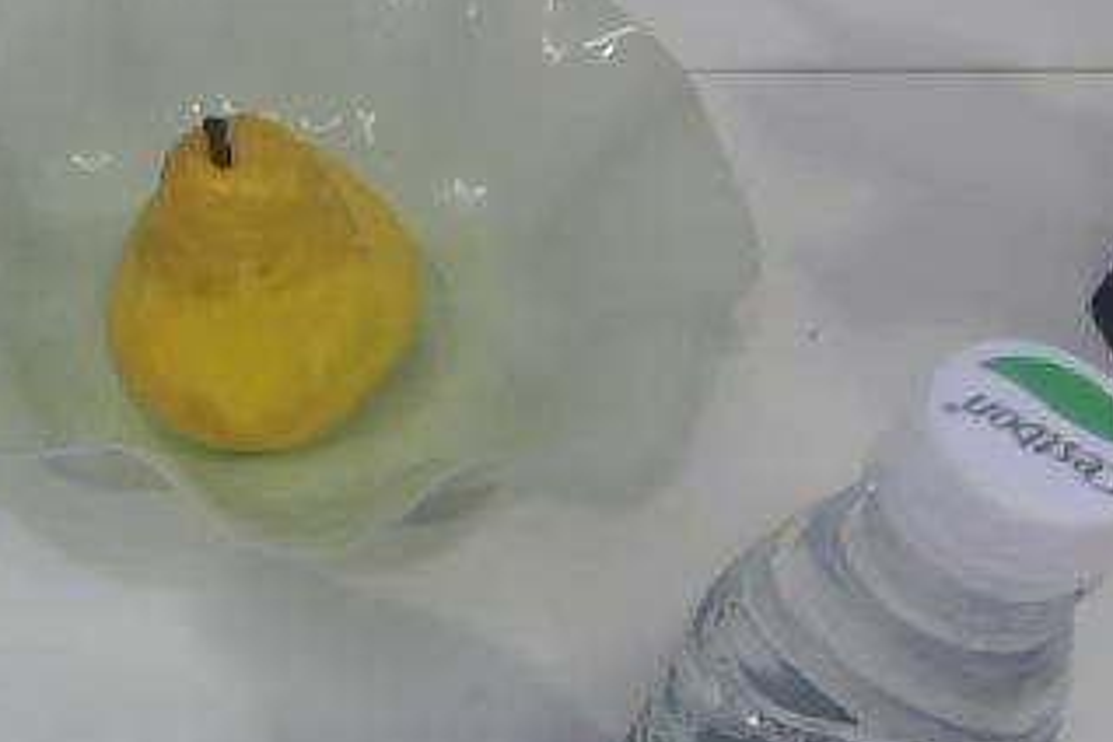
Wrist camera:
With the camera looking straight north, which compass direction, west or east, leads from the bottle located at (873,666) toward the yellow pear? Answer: west
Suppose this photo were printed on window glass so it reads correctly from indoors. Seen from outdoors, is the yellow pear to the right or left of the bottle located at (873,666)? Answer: right
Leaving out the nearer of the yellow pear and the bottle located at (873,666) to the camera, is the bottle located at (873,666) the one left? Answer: no
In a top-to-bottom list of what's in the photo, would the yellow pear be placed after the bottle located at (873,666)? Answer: no
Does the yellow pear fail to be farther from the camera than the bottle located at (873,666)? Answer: no
